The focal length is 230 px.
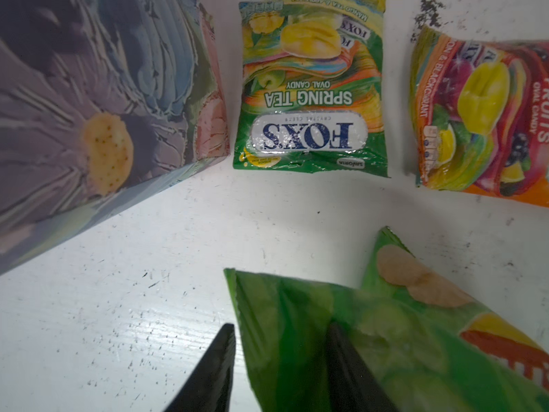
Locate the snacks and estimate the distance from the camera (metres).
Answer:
(309,106), 0.189 metres

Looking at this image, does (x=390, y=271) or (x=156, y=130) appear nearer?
(x=156, y=130)

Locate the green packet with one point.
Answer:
(398, 339)

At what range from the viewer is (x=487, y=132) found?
16.9 cm

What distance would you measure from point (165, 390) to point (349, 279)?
0.19 metres

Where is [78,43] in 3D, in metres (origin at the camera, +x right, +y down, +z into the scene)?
(-0.055, -0.043, 0.066)

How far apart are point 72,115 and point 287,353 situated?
97 mm

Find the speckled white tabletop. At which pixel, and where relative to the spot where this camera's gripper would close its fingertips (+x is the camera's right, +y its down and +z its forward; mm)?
(131,285), offset (-140, 21, 129)

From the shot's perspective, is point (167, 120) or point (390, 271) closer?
point (167, 120)

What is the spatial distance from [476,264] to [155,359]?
29.7 centimetres

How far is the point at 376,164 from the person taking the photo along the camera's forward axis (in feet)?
0.63

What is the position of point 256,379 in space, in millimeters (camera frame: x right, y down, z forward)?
(-6, 54, 78)

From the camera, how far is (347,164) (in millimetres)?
193

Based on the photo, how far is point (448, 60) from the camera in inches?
6.79

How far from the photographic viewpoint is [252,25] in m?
0.20

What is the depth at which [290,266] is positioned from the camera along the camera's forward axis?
0.21 meters

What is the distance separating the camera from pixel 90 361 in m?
0.22

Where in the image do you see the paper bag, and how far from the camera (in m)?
(59, 143), 0.064 m

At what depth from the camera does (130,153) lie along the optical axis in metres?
0.09

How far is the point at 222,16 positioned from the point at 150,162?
0.674 feet

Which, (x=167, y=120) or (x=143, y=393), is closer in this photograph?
(x=167, y=120)
